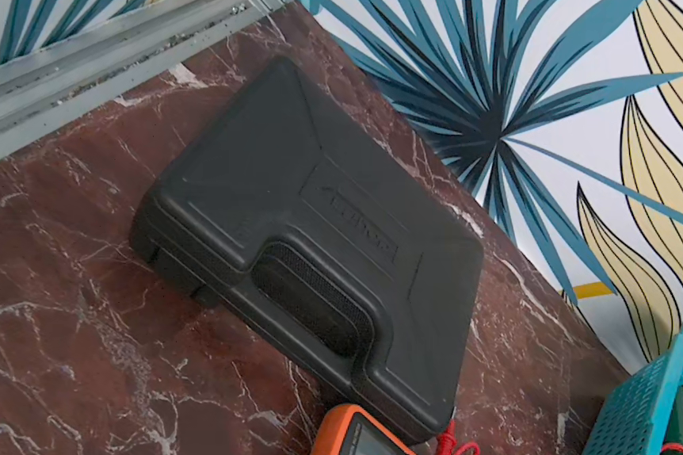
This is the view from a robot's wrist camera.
Question: Check whether the black hard case measures more than 9.2 cm from side to side. Yes or no?
Answer: yes

Question: Checking: how far is the black hard case from my camera right now? Use a full sentence.
Answer: The depth of the black hard case is 33.3 cm.

